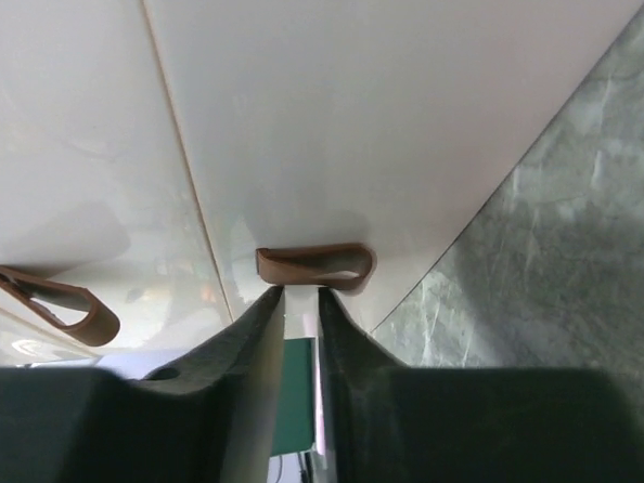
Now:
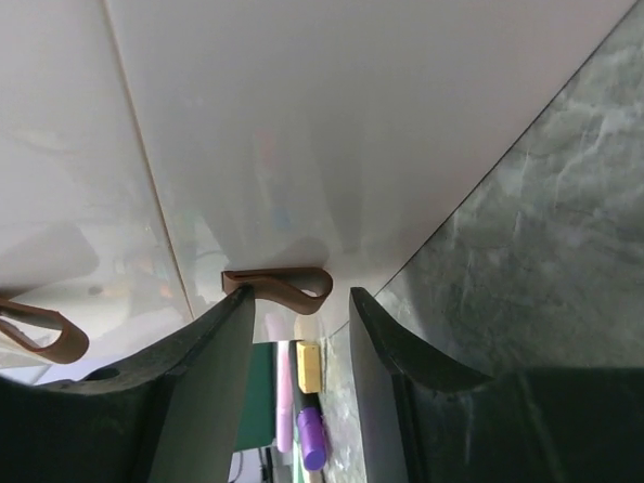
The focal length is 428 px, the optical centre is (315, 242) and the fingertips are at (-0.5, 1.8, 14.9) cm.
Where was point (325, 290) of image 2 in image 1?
[367, 270]
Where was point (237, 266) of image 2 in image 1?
[273, 244]
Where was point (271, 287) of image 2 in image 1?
[308, 270]
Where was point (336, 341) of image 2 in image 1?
[378, 333]
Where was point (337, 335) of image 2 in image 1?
[380, 327]
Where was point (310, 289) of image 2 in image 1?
[351, 270]
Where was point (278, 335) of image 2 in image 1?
[314, 329]
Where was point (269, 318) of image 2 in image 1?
[304, 311]
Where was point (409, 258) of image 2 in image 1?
[460, 231]
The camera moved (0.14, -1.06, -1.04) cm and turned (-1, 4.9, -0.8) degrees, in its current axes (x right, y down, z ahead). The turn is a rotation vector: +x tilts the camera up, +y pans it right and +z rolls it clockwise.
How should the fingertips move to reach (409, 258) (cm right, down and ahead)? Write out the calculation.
In image 1: (460, 231)
Lens distortion: small
With the camera's turn undone = (460, 231) rotated by (1, -4.9, 0.8) degrees = (421, 226)
Shift in y = 226 − 258 = -32 px
Pixels from centre = 226 − 242 = -16 px
Depth = (focal length × move down − pixels from centre × move ahead) / shift = (428 × (-1.06) − (-16) × (-1.04)) / (-32) = (-453.68 − 16.64) / (-32) = -470.32 / (-32) = 14.7 cm
Right of the camera = (x − centre x) × depth / focal length = (409 − 315) × 14.7 / 428 = 3.2 cm
Down from the camera = (y − centre y) × depth / focal length = (258 − 242) × 14.7 / 428 = 0.5 cm
Offset = (right, down, depth) − fingertips = (3.2, 0.5, 14.7) − (-0.5, 1.8, 14.9) = (3.7, -1.3, -0.2) cm
If I closed now, would that point be between the fingertips? maybe
